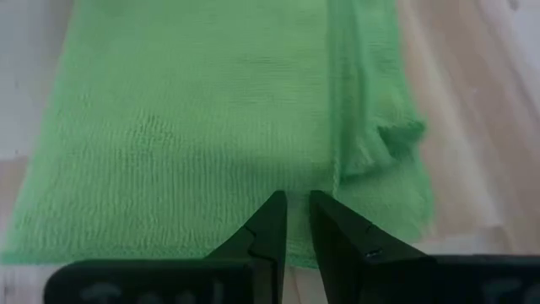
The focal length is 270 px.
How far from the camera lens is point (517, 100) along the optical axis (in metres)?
0.121

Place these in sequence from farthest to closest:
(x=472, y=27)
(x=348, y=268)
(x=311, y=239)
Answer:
(x=472, y=27), (x=311, y=239), (x=348, y=268)

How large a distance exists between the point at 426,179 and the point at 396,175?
0.52 inches

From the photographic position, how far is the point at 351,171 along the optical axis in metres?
0.112

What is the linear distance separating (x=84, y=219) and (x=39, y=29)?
0.115m

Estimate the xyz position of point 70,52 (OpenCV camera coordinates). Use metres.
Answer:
(-0.104, -0.052, 0.141)

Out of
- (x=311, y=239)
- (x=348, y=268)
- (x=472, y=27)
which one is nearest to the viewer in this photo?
(x=348, y=268)

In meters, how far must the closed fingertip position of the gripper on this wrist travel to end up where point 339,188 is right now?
0.018

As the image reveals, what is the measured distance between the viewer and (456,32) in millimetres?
134

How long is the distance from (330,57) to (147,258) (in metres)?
0.119

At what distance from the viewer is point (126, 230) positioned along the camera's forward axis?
11.3cm

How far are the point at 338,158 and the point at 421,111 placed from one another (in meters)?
0.045

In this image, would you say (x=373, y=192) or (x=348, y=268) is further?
(x=373, y=192)

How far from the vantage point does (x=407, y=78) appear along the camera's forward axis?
0.127 meters

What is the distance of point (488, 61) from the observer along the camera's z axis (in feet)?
0.417

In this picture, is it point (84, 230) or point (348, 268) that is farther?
point (84, 230)

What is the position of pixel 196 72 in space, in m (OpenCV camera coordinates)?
(-0.035, -0.038, 0.129)

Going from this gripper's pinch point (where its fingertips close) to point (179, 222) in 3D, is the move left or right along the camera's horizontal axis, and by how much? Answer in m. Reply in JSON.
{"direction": "left", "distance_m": 0.048}

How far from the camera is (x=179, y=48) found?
5.26 inches

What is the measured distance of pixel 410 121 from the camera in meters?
0.117

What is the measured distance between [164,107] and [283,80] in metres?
0.056

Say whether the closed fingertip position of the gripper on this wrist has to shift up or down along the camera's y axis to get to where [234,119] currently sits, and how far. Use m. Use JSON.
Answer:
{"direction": "up", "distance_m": 0.033}

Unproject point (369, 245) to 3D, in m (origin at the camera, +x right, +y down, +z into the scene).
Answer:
(0.023, 0.021, 0.063)

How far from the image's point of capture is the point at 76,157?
0.399 ft

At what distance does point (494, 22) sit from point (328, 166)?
0.373ft

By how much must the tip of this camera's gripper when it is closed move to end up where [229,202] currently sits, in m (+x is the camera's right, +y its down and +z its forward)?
(-0.027, 0.001, 0.003)
